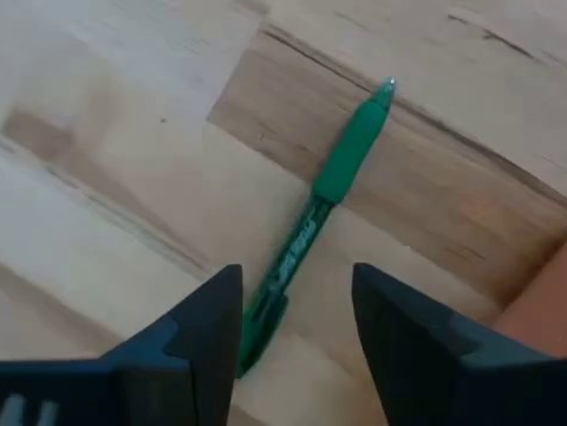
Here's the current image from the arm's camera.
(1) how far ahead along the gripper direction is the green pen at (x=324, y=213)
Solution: Roughly 3.2 cm.
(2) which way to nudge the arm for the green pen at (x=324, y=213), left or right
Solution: The green pen at (x=324, y=213)? right.
